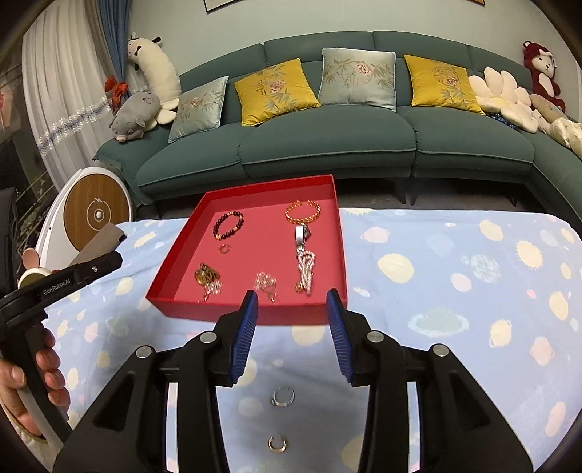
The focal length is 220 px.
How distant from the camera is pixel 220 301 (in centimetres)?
27.1

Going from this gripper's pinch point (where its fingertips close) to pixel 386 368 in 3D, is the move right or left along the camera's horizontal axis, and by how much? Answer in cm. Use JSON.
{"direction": "right", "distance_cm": 2.9}

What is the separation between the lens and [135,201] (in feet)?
3.65

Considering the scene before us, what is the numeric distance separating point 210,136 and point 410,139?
3.018 feet

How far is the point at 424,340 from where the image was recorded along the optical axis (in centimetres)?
18.0

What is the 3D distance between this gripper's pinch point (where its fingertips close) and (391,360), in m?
0.08

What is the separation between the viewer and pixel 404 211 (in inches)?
12.83

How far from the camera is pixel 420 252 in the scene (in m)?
0.26

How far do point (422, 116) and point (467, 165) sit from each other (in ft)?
0.92

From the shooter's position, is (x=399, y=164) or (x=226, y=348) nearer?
(x=226, y=348)

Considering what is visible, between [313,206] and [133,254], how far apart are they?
382 millimetres

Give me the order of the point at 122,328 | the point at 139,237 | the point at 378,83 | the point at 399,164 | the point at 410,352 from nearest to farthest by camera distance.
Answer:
the point at 410,352 < the point at 122,328 < the point at 139,237 < the point at 399,164 < the point at 378,83

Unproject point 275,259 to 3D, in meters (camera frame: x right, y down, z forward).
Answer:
(-0.022, 0.033, 0.309)

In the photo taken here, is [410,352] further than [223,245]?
No

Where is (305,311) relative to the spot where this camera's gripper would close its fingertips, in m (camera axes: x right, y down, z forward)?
(0.012, 0.034, 0.072)

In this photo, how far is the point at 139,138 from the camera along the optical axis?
3.410 feet

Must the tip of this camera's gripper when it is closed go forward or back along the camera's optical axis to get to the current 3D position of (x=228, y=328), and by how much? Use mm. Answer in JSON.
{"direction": "back", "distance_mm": 45}

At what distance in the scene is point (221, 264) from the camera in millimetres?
321

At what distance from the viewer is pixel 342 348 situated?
8.1 centimetres

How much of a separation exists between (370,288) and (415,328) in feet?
0.24

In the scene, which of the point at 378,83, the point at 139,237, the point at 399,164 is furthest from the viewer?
the point at 378,83

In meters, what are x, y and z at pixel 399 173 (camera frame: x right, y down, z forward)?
(0.442, -0.254, 0.811)

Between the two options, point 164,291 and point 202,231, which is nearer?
point 164,291

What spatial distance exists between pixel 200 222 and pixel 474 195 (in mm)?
1245

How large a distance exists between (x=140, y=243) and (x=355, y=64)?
1207 mm

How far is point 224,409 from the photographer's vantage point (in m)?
0.17

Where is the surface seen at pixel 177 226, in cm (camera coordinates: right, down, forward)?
(-24.0, -2.0, 42.8)
